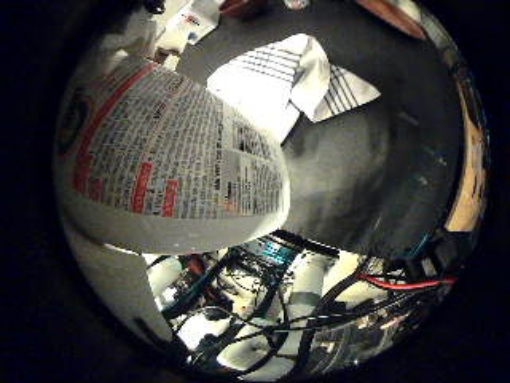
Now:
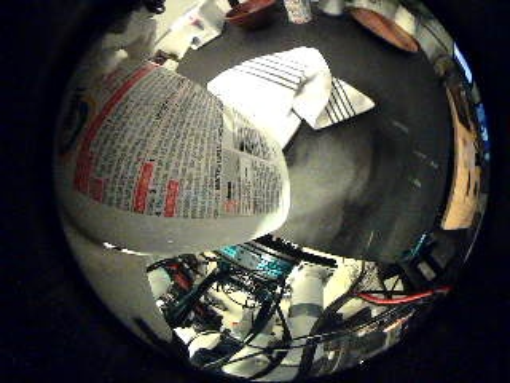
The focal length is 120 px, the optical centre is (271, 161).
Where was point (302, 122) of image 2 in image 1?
[300, 114]
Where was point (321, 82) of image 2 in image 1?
[319, 71]
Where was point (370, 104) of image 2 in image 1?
[374, 93]
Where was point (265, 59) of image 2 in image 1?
[261, 51]
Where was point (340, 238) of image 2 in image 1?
[342, 232]
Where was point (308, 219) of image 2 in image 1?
[309, 213]
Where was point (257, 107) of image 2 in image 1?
[255, 101]
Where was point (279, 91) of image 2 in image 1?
[276, 84]
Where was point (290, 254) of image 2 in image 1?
[294, 242]
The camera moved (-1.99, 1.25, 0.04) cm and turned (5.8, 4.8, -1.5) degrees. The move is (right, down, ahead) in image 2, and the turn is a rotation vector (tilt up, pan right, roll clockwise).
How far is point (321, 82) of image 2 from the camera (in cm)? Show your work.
In image 1: (319, 71)
Lens distortion: too large to triangulate
Estimated depth: about 17.4 cm
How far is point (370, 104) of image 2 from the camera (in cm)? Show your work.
In image 1: (374, 93)
Lens distortion: too large to triangulate
Estimated depth: about 18.2 cm
